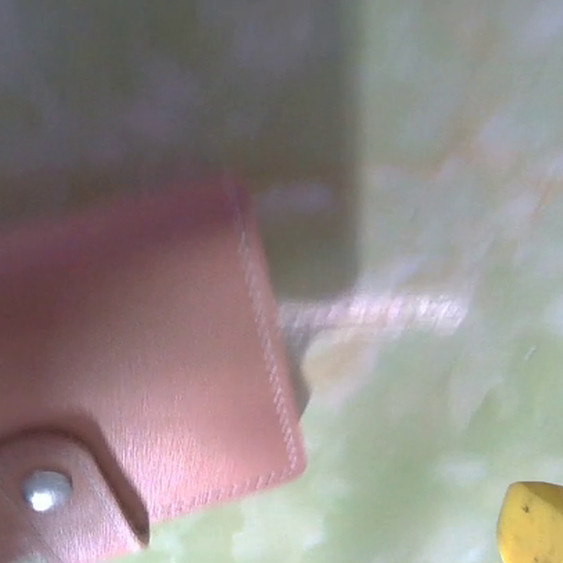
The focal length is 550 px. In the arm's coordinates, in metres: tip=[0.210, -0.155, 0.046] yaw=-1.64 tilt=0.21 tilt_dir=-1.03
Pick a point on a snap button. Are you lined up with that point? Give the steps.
Snap button: pixel (46, 491)
Where the gripper would land: (213, 419)
Error right in the image ≈ -0.034 m
Error up in the image ≈ -0.013 m
Image right, in the arm's axes = (cos(yaw), sin(yaw)) = (cos(-1.64), sin(-1.64)) = (-0.069, -0.998)
Image up, in the arm's axes = (-sin(yaw), cos(yaw)) = (0.998, -0.069)
Move = error right × image right + error up × image up = -0.034 × (-0.069, -0.998) + (-0.013) × (0.998, -0.069) = (-0.011, 0.035) m
Goal = tip + move = (0.210, -0.155) + (-0.011, 0.035) = (0.199, -0.120) m
Length of the move = √((-0.011)² + 0.035²) = 0.037 m
Lined up (within 0.02 m)? 0.037 ≥ 0.02, so no
